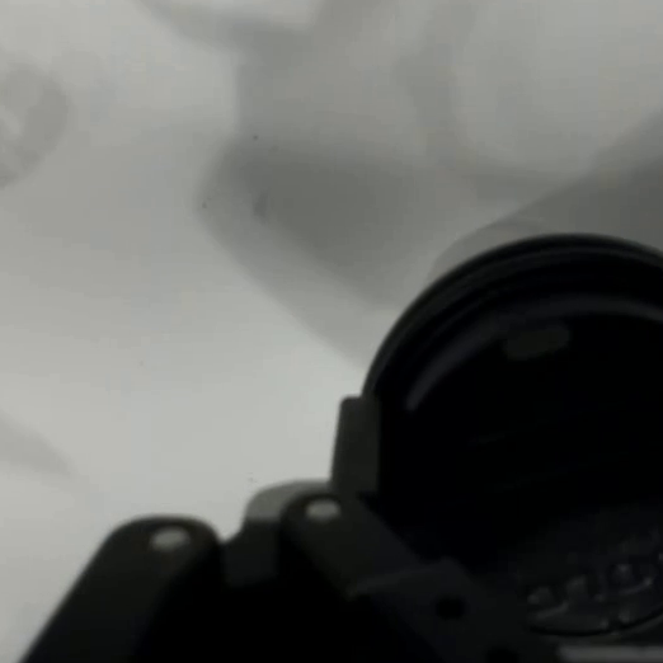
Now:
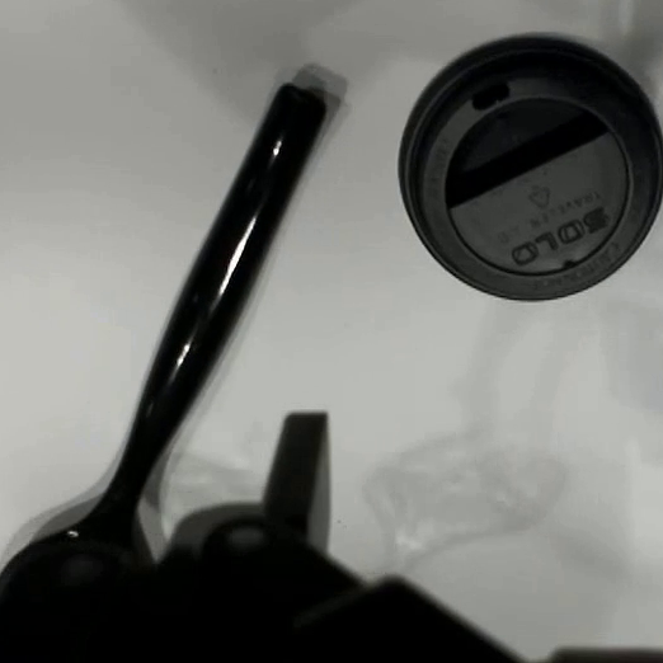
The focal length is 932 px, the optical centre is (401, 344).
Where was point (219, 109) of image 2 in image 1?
out of view
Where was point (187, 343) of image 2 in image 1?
out of view
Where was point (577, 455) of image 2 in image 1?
[80, 78]
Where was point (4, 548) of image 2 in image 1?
out of view
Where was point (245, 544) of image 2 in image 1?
on the gripper
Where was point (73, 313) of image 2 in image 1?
out of view
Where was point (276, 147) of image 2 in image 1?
out of view
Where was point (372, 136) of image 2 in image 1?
out of view
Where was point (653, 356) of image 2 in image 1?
out of view
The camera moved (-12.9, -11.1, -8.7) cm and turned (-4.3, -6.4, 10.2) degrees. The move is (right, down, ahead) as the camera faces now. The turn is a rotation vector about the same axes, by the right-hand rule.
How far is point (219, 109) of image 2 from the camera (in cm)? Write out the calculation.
In image 1: out of view, so can't triangulate
Estimated depth ≈ 28.2 cm
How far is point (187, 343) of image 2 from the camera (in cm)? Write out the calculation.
In image 1: out of view, so can't triangulate
Estimated depth ≈ 30.3 cm
